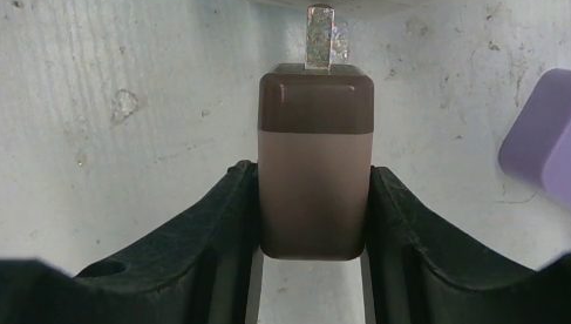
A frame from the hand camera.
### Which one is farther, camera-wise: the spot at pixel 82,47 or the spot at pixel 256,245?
the spot at pixel 82,47

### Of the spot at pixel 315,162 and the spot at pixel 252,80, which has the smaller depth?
the spot at pixel 315,162

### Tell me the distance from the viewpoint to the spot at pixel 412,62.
around 191 mm

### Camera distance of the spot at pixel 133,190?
around 193 mm

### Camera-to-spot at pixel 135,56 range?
around 182 mm

